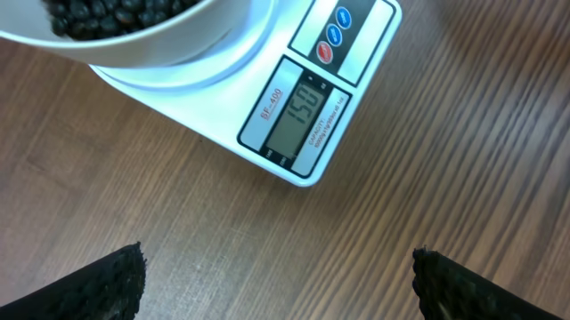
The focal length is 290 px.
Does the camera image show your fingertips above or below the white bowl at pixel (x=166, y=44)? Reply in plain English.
In the camera image, the fingertips are below the white bowl at pixel (x=166, y=44).
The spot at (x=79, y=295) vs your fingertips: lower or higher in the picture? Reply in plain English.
The spot at (x=79, y=295) is lower in the picture.
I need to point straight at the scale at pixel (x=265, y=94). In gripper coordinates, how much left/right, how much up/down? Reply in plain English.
Aligning the claw with the scale at pixel (x=265, y=94) in the end effector's frame takes 0.5 inches left and 1.0 inches up.
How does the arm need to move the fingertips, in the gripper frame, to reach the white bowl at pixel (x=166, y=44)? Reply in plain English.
In the end effector's own frame, reaching the white bowl at pixel (x=166, y=44) takes a move of 2.0 inches left, 2.5 inches up and 2.5 inches forward.
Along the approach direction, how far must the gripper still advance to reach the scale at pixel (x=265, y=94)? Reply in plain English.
Depth-wise, along the approach, the scale at pixel (x=265, y=94) lies in front of the fingers by 4.9 inches.
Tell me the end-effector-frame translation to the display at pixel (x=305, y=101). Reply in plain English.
In the gripper frame, the offset from the fingertips to the display at pixel (x=305, y=101) is 0.6 inches right, 0.8 inches up and 5.0 inches forward.
